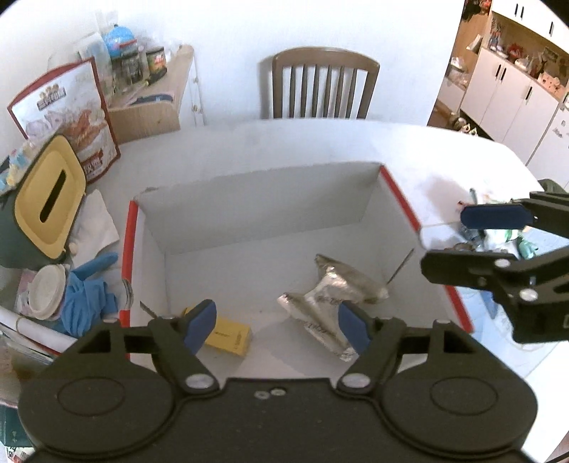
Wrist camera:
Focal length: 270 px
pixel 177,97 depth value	542 mm
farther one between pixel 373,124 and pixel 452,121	Pixel 452,121
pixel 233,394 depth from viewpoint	54 mm
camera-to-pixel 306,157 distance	443 mm
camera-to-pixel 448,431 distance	36 mm
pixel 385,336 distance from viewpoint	87 mm
